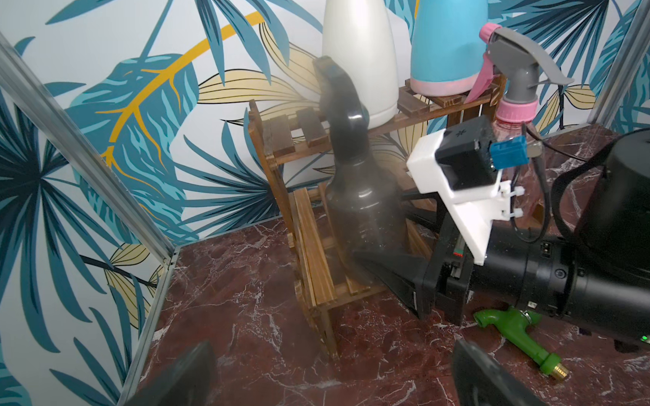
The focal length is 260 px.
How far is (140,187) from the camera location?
561 mm

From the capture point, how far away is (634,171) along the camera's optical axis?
0.123 metres

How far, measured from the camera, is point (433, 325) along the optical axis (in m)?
0.382

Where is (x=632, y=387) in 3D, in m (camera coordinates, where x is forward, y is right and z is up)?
(0.287, 0.362, -0.204)

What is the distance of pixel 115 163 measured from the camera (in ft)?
1.721

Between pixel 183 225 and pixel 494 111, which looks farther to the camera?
pixel 183 225

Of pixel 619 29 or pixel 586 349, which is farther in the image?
pixel 619 29

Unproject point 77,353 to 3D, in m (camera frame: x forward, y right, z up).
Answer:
(0.399, -0.380, -0.217)

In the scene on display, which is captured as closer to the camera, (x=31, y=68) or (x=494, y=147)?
(x=494, y=147)

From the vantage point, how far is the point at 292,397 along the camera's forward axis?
1.152ft

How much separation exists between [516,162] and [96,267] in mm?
631

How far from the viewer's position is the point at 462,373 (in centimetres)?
8.6

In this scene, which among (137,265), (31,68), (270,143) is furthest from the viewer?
(137,265)

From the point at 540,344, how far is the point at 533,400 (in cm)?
38.7

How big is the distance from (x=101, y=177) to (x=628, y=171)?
692mm

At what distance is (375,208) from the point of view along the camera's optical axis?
22.9 cm

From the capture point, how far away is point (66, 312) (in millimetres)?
399

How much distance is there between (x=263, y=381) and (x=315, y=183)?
0.402 m

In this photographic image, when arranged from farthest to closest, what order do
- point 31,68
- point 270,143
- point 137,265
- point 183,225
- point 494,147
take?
point 183,225 → point 137,265 → point 31,68 → point 270,143 → point 494,147

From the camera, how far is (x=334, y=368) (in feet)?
1.206

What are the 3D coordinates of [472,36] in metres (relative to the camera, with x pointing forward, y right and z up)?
(0.271, 0.157, 0.166)

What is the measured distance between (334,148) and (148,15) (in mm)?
415

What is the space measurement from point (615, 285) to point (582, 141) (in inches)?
27.57
